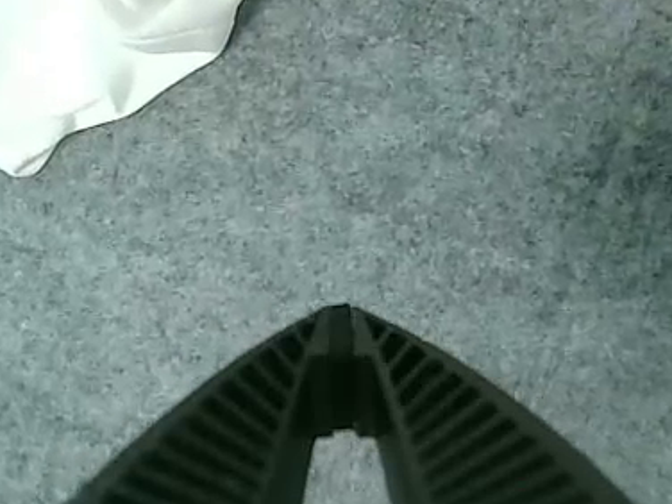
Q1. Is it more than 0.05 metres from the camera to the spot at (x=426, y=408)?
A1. Yes.

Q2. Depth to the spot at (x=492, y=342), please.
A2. 0.234 metres.

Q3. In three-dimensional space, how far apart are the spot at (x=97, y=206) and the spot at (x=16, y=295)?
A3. 0.039 metres.

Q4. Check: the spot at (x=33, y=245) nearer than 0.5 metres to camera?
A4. Yes.

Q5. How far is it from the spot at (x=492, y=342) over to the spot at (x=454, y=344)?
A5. 0.011 metres.

